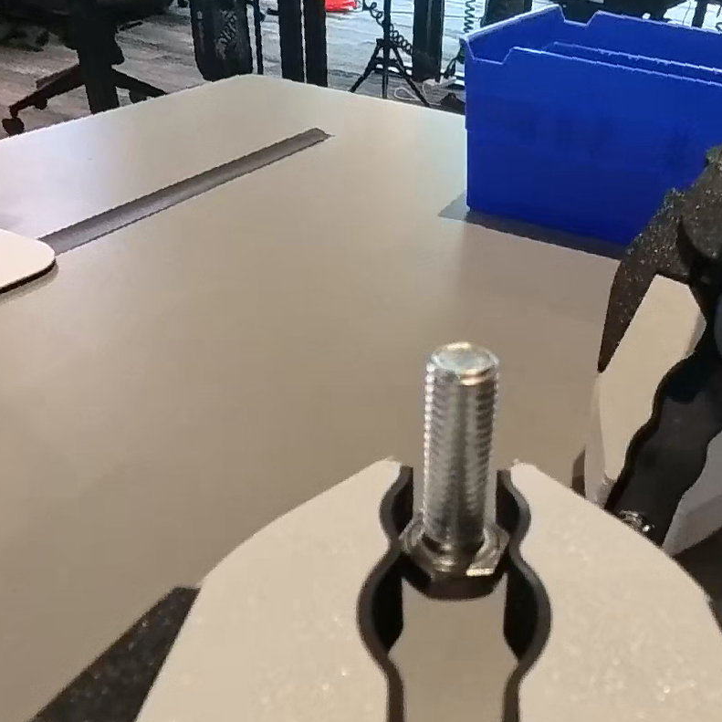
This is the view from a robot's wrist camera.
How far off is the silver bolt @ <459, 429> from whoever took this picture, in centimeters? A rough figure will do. Roughly 10 centimeters.
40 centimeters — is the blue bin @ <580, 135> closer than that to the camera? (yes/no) No.
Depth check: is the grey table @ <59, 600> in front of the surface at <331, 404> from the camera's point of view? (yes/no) Yes.
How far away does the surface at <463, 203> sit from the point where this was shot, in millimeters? Roughly 566 millimeters.
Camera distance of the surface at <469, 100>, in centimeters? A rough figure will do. Roughly 52 centimeters.
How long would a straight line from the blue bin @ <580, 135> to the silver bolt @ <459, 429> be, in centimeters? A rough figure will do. Roughly 43 centimeters.
